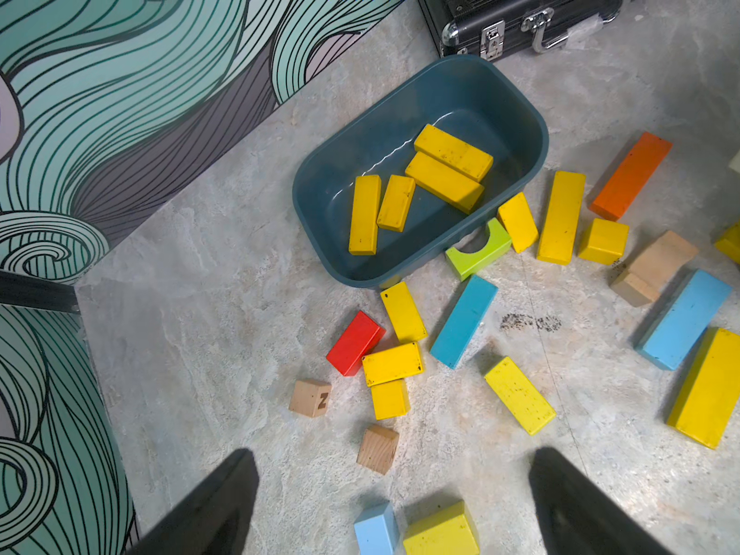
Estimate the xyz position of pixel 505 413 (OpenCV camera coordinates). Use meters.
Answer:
(0.129, 0.121, 0.285)

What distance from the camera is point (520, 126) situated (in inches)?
11.96

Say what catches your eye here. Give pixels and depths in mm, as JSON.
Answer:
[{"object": "bin", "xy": [386, 125], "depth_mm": 356}, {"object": "red block", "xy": [354, 342], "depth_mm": 317}]

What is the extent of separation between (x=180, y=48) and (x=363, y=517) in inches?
20.39

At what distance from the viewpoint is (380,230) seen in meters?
0.37

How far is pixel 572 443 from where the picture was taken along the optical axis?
10.39 inches

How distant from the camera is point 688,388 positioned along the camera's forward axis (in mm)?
240

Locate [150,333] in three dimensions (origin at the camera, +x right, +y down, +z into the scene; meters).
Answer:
(-0.288, 0.070, 0.435)

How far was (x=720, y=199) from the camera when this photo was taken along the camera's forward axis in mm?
269

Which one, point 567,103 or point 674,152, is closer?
point 674,152

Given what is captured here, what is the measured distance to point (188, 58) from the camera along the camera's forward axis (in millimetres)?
398

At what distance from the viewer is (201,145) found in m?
0.47

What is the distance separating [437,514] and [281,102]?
53.1cm

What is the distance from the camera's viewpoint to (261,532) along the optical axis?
0.33 metres

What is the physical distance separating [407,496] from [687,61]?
509 millimetres

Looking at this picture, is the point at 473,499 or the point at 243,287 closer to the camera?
the point at 473,499

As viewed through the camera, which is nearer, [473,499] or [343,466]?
[473,499]

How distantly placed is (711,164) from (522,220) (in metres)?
0.19
